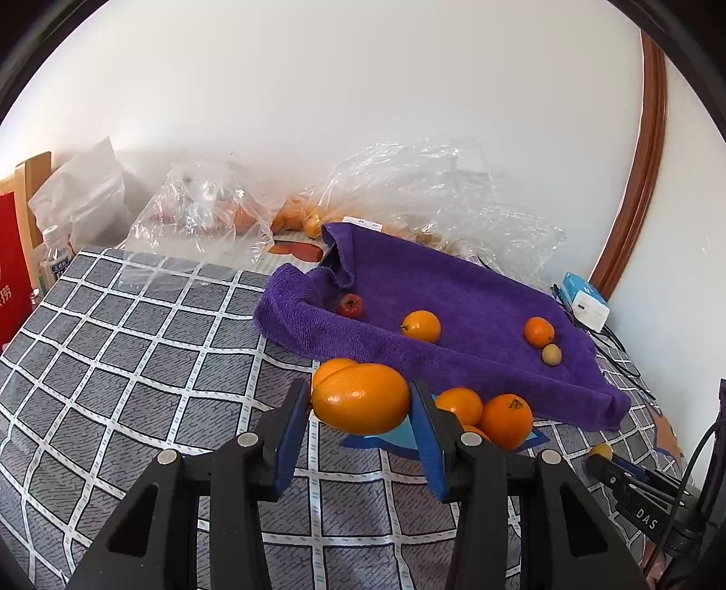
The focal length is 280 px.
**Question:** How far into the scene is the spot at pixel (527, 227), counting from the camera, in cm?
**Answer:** In camera coordinates, the spot at pixel (527, 227) has a depth of 38.1 cm.

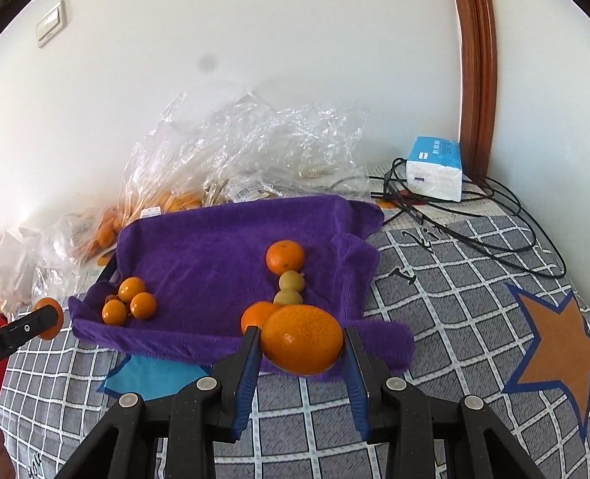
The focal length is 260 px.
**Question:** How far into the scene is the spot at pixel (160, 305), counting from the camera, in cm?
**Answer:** In camera coordinates, the spot at pixel (160, 305) has a depth of 27.7 cm.

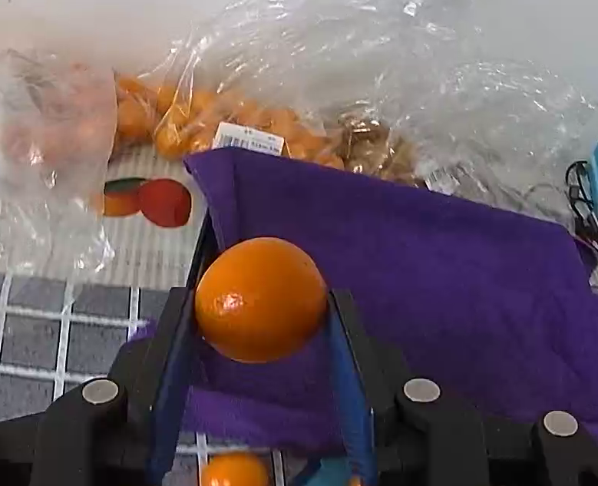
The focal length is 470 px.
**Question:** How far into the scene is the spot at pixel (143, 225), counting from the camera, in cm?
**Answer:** In camera coordinates, the spot at pixel (143, 225) has a depth of 34.0 cm.

